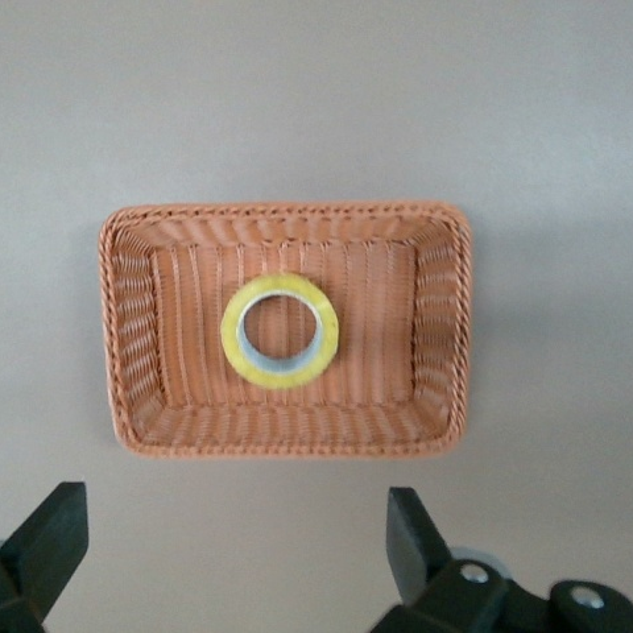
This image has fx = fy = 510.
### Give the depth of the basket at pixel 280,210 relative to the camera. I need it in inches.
18.4 inches

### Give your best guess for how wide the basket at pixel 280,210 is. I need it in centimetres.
24.2 centimetres

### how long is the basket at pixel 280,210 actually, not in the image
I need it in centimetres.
34.4 centimetres

